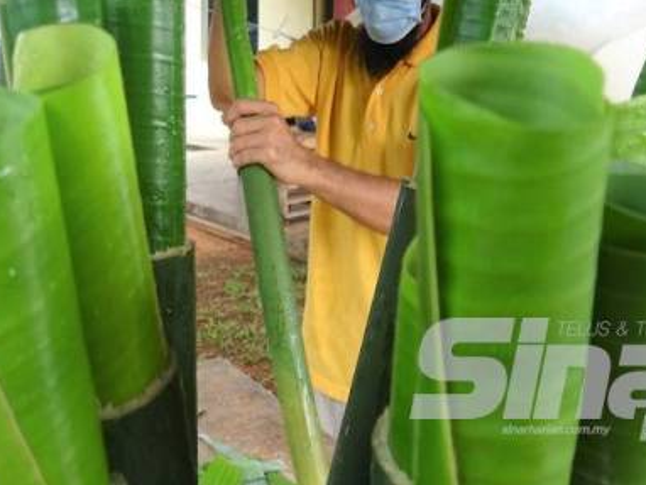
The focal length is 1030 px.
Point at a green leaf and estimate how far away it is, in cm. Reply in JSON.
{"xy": [98, 203], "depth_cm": 68.0}
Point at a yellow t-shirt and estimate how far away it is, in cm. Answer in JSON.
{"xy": [359, 146], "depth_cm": 192.8}
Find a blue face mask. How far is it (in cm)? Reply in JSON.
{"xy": [388, 0], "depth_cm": 175.8}
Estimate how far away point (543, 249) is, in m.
0.586
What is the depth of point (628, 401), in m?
0.676
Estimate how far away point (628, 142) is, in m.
0.697
